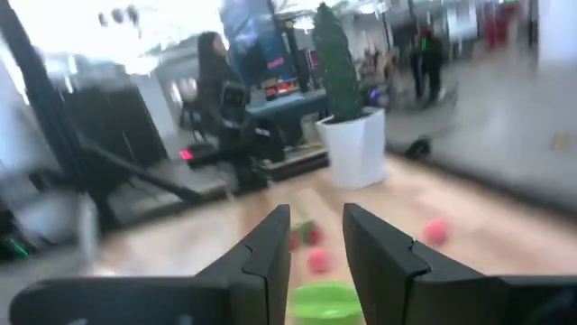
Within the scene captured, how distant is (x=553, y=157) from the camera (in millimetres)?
2248

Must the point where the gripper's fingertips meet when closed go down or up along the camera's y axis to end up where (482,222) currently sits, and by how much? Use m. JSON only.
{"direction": "down", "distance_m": 0.061}

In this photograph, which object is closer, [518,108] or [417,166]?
[417,166]

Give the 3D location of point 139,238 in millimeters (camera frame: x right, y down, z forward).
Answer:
(-343, 170, 664)

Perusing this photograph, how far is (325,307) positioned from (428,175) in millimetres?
387

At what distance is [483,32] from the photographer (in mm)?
4440

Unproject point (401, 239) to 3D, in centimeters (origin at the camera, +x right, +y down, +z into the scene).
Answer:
(2.8, 1.9, 7.4)

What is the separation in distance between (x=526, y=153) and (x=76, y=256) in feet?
9.961

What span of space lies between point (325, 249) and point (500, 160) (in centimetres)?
261.3

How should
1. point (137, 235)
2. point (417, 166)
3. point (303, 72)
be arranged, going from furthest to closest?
1. point (303, 72)
2. point (137, 235)
3. point (417, 166)

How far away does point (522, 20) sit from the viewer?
13.677 feet

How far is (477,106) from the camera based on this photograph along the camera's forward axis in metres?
3.852

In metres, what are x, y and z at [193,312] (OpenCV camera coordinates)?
(-0.012, 0.018, 0.036)

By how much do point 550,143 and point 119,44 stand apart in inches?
171.73

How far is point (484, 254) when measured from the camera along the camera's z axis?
1.124 ft

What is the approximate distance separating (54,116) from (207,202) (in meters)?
0.381

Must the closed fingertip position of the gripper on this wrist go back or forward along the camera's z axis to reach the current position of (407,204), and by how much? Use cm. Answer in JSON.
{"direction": "forward", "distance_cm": 38.6}

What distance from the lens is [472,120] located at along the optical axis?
3.485 metres

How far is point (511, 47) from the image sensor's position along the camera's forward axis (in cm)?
434.7

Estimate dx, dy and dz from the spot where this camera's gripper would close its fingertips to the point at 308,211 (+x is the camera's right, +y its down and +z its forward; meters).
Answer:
(0.026, 0.073, 0.459)

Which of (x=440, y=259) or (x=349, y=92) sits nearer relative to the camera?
(x=440, y=259)

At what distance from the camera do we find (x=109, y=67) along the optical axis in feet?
10.626

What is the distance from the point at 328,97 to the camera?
2.017ft

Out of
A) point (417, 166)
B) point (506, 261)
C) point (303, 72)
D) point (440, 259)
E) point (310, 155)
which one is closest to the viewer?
point (440, 259)

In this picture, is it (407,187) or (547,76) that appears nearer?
(407,187)

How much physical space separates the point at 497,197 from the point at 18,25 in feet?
3.119

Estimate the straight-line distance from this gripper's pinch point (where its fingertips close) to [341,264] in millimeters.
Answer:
313
